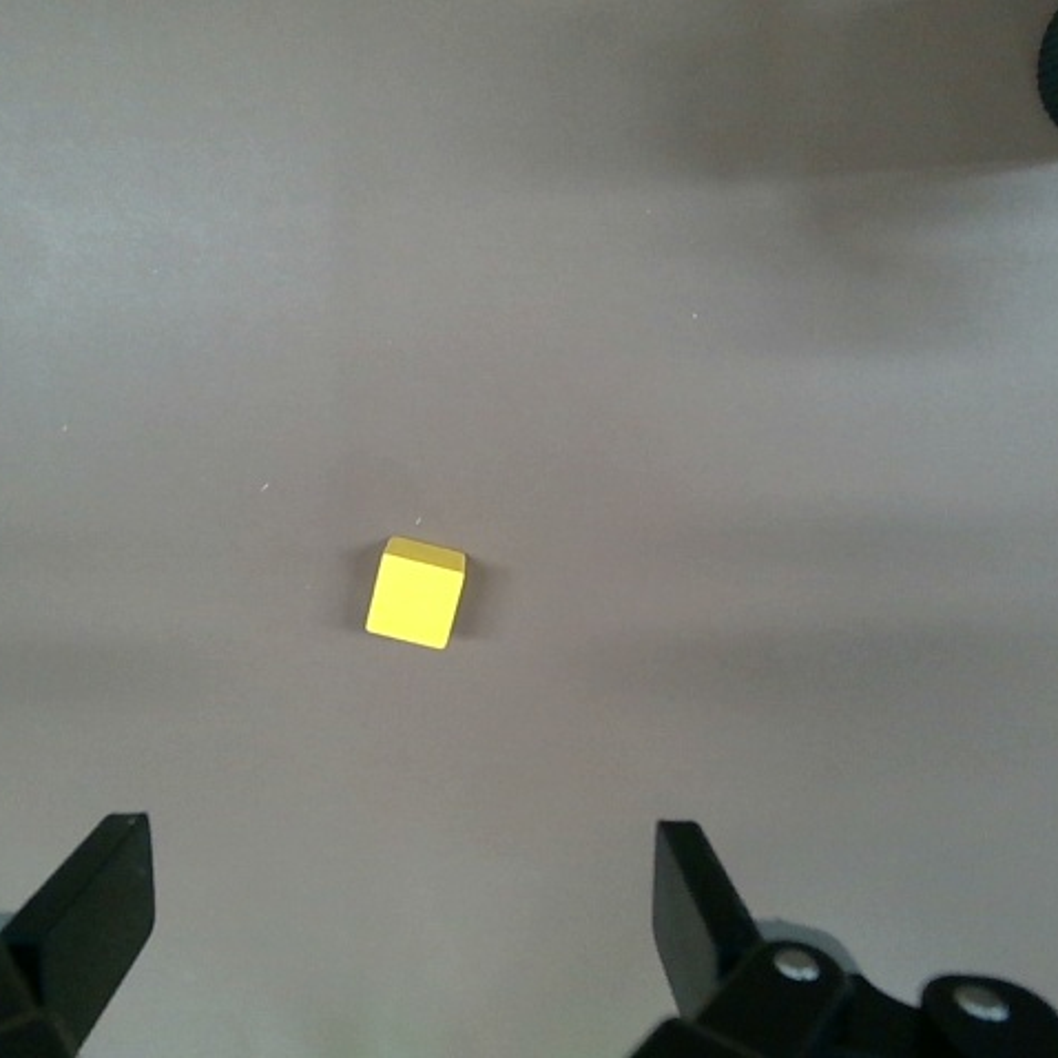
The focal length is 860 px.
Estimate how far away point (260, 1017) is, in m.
0.626
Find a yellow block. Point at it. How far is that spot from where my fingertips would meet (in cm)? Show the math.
Where the fingertips would meet: at (411, 842), depth ≈ 16.4 cm
Yellow block: at (421, 576), depth ≈ 50.6 cm
Forward = object depth - fingertip depth = 50.6 - 16.4 = 34.2 cm
Right of the fingertips ≈ -1.7 cm
Down from the fingertips ≈ -3.2 cm
Total distance = √(forward² + right² + down²) = √(34.2² + (-1.7)² + (-3.2)²) = 34.4 cm
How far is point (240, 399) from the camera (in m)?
0.532
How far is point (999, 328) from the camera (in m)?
0.514
